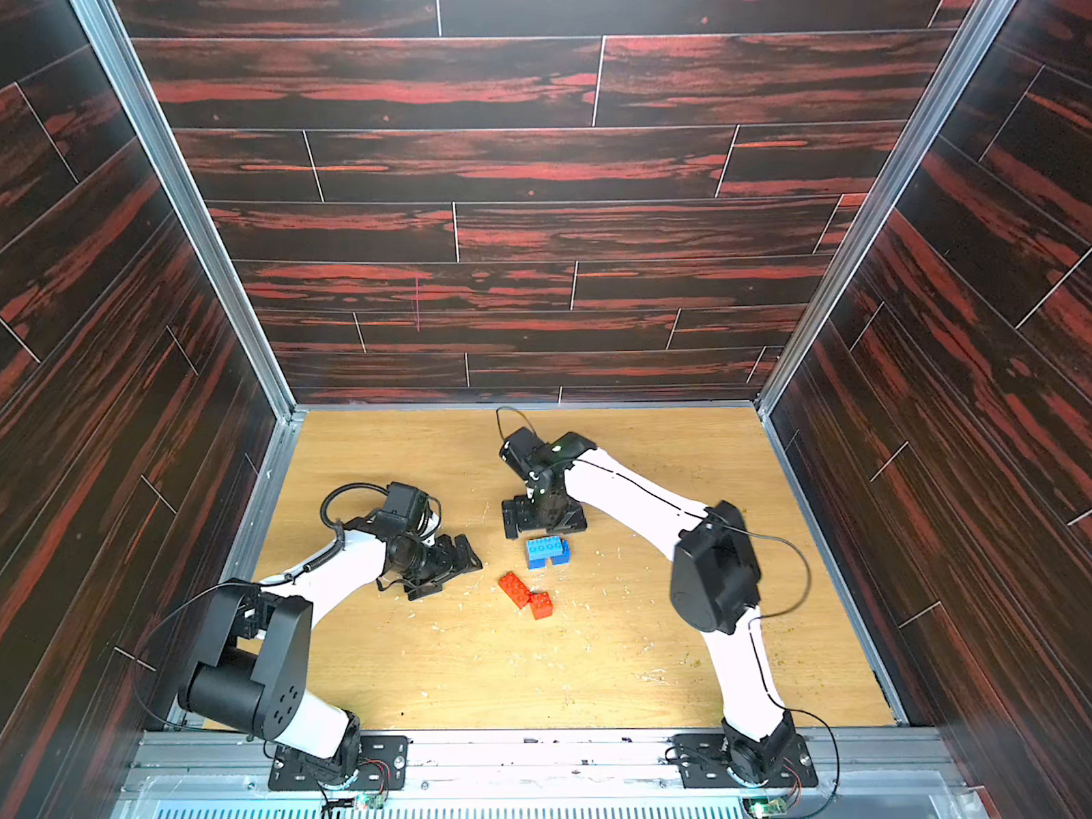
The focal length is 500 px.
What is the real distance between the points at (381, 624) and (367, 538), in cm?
32.5
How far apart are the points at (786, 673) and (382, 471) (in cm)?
85.4
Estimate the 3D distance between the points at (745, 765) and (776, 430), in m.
0.825
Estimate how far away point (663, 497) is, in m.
0.587
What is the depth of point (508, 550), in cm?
98.0
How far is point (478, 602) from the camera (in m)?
0.919
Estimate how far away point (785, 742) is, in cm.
66.5
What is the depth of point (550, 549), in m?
0.925
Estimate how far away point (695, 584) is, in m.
0.534
